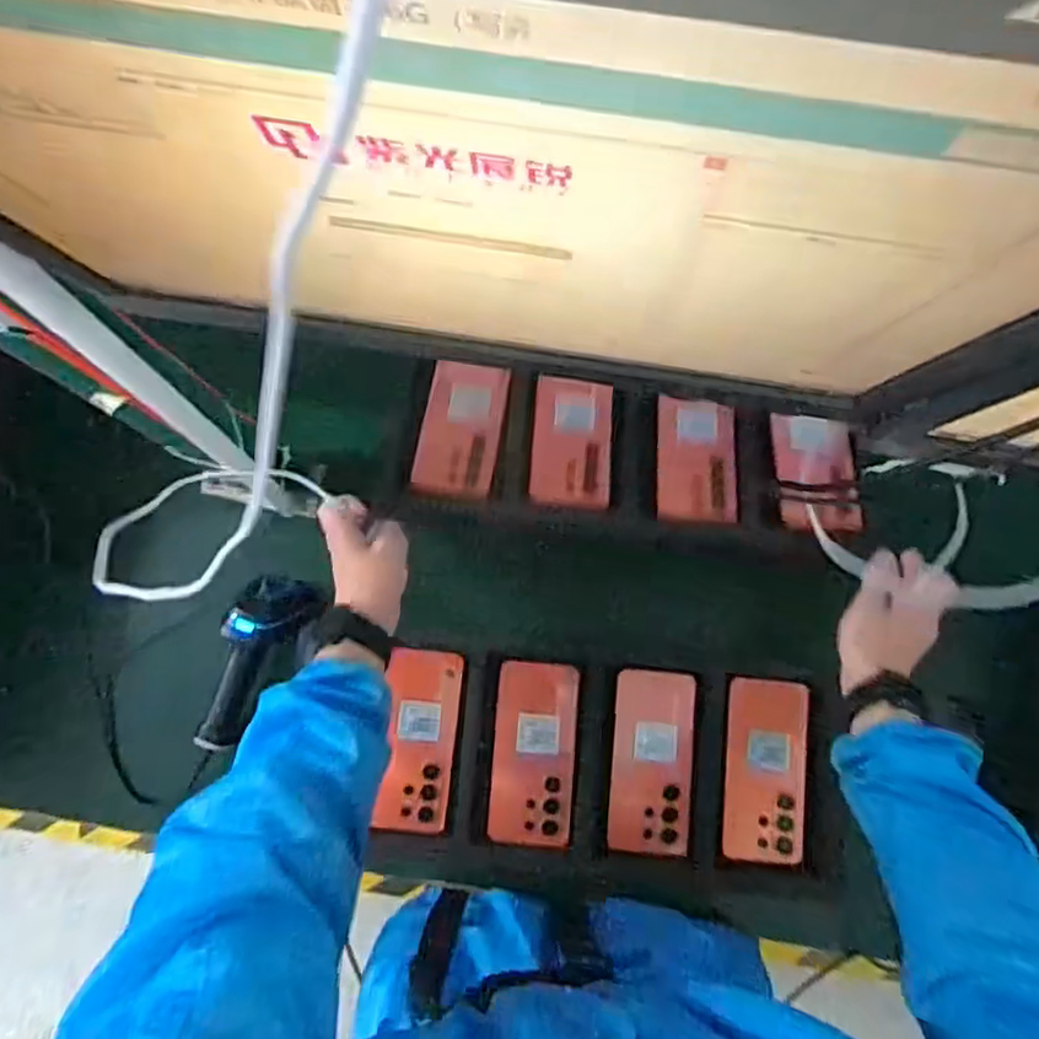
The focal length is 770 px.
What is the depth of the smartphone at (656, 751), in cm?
73.9
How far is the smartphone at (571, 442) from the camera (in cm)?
76.3
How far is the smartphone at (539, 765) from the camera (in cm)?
74.4
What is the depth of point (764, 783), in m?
0.73
